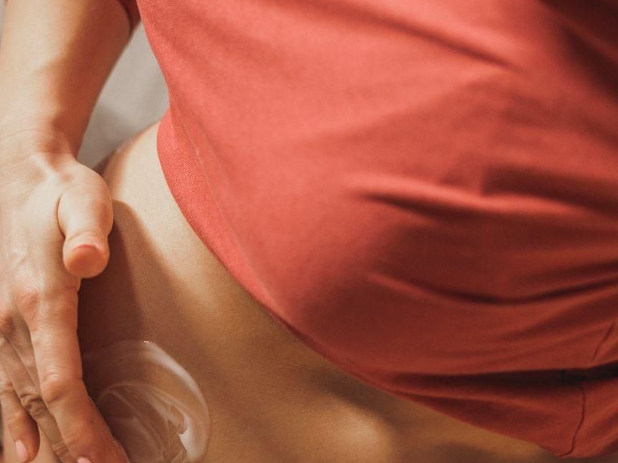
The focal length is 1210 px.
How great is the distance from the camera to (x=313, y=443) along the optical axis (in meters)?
0.67

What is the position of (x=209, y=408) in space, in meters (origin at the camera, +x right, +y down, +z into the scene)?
(-0.06, 0.10, 0.69)

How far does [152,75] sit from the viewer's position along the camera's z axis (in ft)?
3.96

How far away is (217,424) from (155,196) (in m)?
0.14

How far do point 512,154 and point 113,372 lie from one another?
1.02 ft

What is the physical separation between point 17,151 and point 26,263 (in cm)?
9

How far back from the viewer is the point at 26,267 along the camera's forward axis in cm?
72

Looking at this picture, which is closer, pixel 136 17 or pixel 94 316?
pixel 94 316

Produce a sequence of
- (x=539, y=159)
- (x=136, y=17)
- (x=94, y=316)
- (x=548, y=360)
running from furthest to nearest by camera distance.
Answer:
1. (x=136, y=17)
2. (x=94, y=316)
3. (x=548, y=360)
4. (x=539, y=159)

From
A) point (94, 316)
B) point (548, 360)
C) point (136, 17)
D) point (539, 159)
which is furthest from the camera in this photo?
point (136, 17)

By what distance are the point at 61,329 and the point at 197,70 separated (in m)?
0.18

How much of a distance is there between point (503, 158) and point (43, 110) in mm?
382

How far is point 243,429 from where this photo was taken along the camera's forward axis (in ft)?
2.24

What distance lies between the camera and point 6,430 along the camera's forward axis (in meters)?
0.79

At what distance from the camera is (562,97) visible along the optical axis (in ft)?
1.67

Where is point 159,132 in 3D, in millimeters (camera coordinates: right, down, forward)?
(-93, -62, 749)

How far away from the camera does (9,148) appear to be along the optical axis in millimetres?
778

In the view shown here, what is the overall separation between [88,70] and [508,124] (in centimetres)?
41

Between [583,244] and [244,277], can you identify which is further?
[244,277]

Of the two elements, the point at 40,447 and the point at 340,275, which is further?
the point at 40,447

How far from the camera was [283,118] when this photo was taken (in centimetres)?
57

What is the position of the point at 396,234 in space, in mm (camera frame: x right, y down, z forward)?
(37, 1, 534)

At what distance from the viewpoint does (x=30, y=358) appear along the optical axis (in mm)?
738
